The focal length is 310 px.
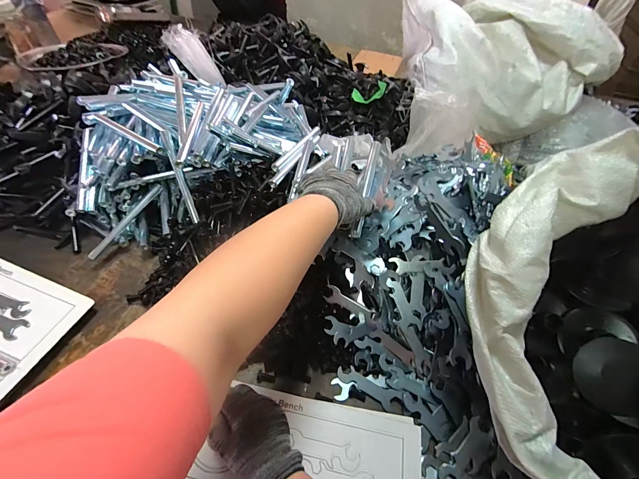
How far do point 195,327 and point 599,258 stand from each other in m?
0.423

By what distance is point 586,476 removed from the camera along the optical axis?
0.895 feet

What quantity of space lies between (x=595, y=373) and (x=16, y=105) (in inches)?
39.16

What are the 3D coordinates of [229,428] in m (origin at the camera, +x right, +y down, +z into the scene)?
(-0.098, 0.206, 0.334)

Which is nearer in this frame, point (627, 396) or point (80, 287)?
point (627, 396)

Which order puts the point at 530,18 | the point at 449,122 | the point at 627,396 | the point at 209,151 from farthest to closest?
the point at 530,18
the point at 449,122
the point at 209,151
the point at 627,396

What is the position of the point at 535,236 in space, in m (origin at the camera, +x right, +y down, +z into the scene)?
(0.214, -0.003, 0.305)

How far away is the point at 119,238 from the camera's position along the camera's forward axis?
54.8 centimetres

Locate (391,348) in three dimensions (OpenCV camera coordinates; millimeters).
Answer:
(111, 167, 469)

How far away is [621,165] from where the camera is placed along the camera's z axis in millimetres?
303

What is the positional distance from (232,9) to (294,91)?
123.2 centimetres

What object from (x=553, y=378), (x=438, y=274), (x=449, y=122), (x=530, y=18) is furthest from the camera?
(x=530, y=18)

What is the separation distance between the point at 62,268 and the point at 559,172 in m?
0.749

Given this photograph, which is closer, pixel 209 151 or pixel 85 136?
pixel 209 151

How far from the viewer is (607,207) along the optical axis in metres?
0.305

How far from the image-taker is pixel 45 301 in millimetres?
471

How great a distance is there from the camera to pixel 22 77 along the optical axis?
823mm

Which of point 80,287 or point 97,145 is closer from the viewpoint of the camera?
point 80,287

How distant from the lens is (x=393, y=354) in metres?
0.464

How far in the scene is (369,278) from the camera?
0.458m

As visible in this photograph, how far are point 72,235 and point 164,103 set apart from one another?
1.000ft

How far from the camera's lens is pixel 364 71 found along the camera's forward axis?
0.941 metres

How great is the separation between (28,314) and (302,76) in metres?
0.749
